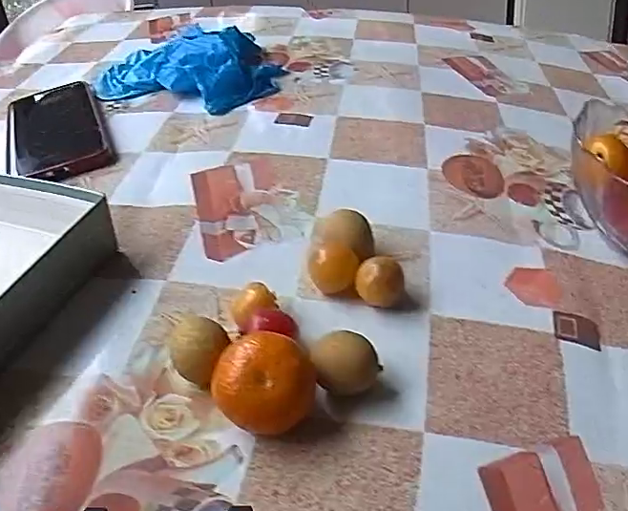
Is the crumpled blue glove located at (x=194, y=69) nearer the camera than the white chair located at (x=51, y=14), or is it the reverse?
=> The crumpled blue glove.
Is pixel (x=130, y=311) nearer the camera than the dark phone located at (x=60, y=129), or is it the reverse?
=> Pixel (x=130, y=311).
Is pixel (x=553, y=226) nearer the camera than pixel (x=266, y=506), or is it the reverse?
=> Pixel (x=266, y=506).
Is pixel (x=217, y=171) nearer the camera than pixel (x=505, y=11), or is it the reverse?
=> Pixel (x=217, y=171).
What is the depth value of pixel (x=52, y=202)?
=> 30 cm.
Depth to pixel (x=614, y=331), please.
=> 26 cm.
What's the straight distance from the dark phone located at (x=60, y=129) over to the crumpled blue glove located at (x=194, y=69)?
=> 11 cm.
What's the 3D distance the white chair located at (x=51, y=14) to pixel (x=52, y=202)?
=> 125 cm.
